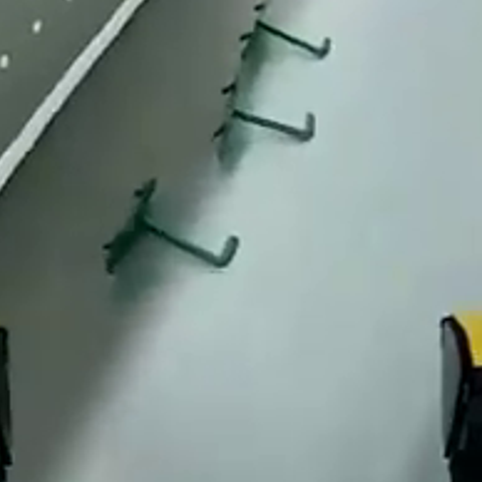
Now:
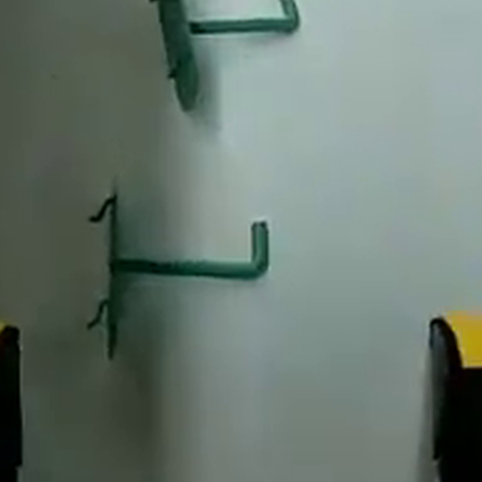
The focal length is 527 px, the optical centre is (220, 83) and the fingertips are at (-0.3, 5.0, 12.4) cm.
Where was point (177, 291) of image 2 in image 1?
[167, 253]
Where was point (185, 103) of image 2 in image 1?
[220, 154]
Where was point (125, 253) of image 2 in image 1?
[146, 217]
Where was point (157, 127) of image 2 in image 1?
[196, 160]
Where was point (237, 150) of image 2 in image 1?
[239, 191]
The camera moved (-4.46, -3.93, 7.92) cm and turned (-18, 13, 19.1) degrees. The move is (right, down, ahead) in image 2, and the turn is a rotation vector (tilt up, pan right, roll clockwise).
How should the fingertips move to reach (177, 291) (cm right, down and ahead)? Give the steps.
Same point in image 1: (167, 253)
Lens distortion: noticeable, but triangulation still works here
Without the rotation = (167, 253) rotated by (18, -13, -19.1) degrees = (81, 115)
Parallax in y = 115 - 291 = -176 px
Pixels from centre = 115 - 83 = 32 px
Depth = (focal length * move down - pixels from centre * move ahead) / parallax = (527 * (-3.93) - 32 * 7.92) / (-176) = (-2071.11 - 253.44) / (-176) = -2324.55 / (-176) = 13.2 cm
Right of the camera: about -1.1 cm
Down from the camera: about 5.5 cm
From the fingertips = (right, down, depth) - fingertips = (-1.1, 5.5, 13.2) - (-0.3, 5.0, 12.4) = (-0.8, 0.5, 0.8) cm
Is that point where the fingertips would close? maybe
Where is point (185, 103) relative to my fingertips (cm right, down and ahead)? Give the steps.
Same point in image 1: (220, 154)
Lens distortion: small
Without the rotation = (220, 154) rotated by (18, -13, -19.1) degrees = (95, 6)
Parallax in y = 6 - 103 = -97 px
Pixels from centre = 6 - 83 = -77 px
Depth = (focal length * move down - pixels from centre * move ahead) / parallax = (527 * (-3.93) - (-77) * 7.92) / (-97) = (-2071.11 - (-609.84)) / (-97) = -1461.27 / (-97) = 15.1 cm
Right of the camera = (x - centre x) * depth / focal length = (185 - 220) * 15.1 / 527 = -1.0 cm
Down from the camera = (y - centre y) * depth / focal length = (103 - 83) * 15.1 / 527 = 0.6 cm
From the fingertips = (right, down, depth) - fingertips = (-1.0, 0.6, 15.1) - (-0.3, 5.0, 12.4) = (-0.7, -4.4, 2.7) cm
Is that point where the fingertips would close? no
